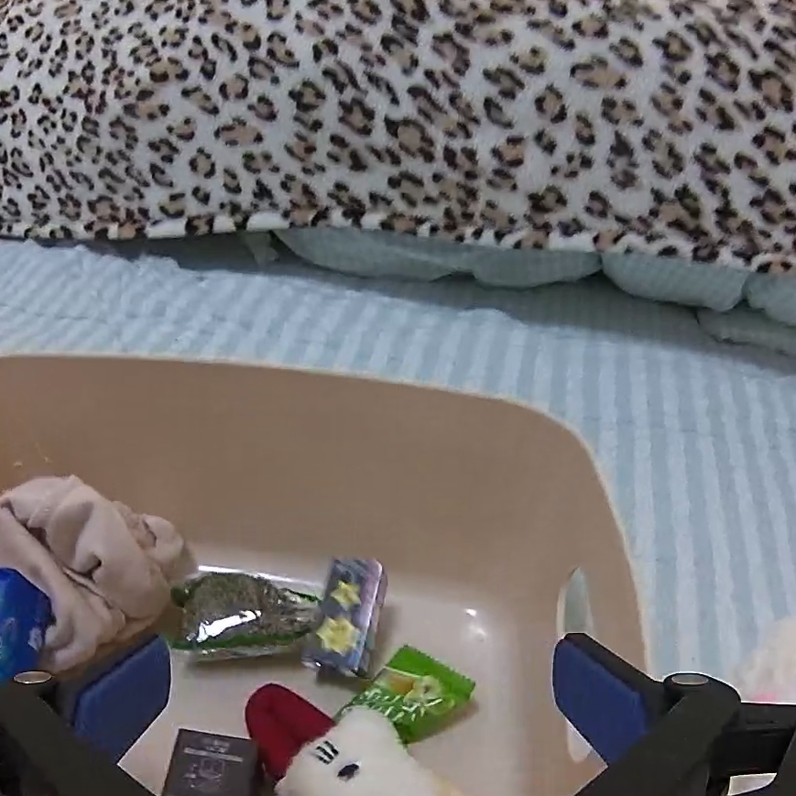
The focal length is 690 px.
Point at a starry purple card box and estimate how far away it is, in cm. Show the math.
Pixel: (348, 616)
Endpoints: (331, 677), (359, 558)
Size in pixels = √((359 - 331)² + (677 - 558)²) = 122 px
Real size ≈ 5.6 cm
Depth = focal length · real size / size in pixels = 690 · 5.6 / 122 = 31.7 cm
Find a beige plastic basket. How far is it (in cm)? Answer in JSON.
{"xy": [227, 409], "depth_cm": 29.6}
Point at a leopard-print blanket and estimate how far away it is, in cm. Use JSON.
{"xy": [448, 80], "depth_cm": 45.7}
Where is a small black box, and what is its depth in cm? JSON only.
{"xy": [209, 770], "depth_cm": 23.3}
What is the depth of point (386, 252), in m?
0.574
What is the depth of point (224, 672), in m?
0.296
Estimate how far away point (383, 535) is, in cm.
32.2
